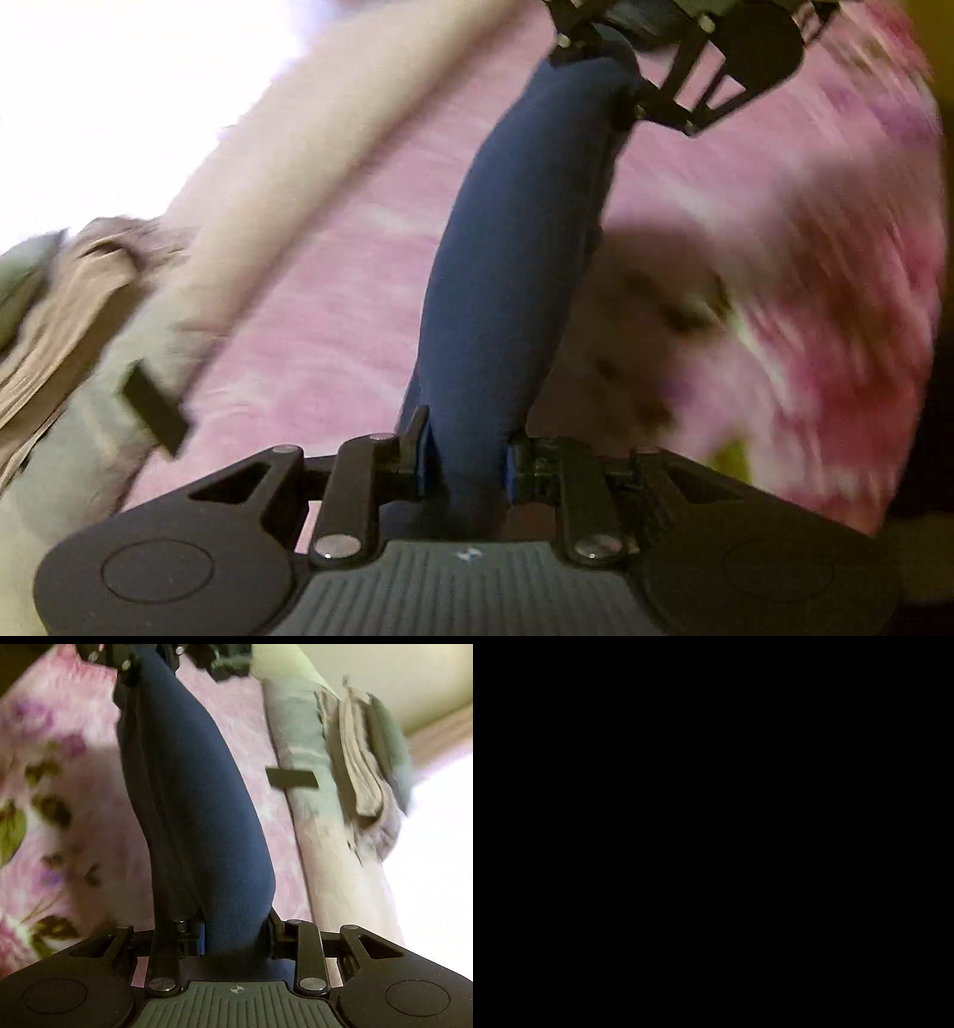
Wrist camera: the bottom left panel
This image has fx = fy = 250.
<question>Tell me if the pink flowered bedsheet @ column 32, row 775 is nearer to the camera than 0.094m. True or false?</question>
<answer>False.</answer>
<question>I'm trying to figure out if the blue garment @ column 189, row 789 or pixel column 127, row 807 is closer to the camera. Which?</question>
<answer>The blue garment @ column 189, row 789.</answer>
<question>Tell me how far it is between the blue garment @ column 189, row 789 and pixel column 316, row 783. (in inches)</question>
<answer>About 27.6in.</answer>
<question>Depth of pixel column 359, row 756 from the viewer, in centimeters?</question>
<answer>About 80.0cm.</answer>
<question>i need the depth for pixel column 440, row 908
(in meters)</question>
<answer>About 1.095m.</answer>
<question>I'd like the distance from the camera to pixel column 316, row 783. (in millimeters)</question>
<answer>About 737mm.</answer>
